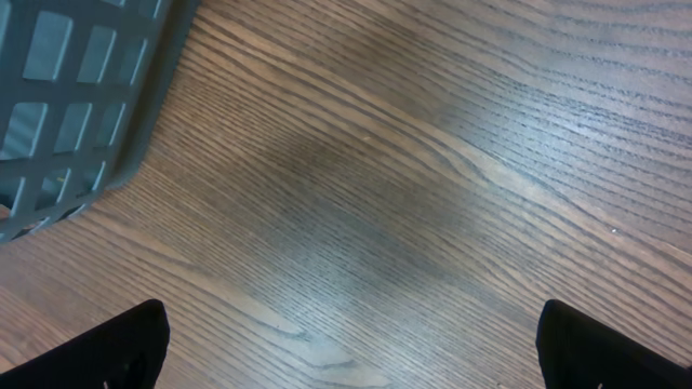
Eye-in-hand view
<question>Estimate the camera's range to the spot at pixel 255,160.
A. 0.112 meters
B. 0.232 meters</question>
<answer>B. 0.232 meters</answer>
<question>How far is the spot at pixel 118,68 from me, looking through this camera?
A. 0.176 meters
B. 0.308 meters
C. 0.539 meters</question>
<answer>A. 0.176 meters</answer>
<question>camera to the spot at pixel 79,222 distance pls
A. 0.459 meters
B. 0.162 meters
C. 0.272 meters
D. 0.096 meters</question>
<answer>C. 0.272 meters</answer>
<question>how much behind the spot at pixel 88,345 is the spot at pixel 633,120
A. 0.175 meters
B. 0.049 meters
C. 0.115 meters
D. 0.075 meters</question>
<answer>C. 0.115 meters</answer>
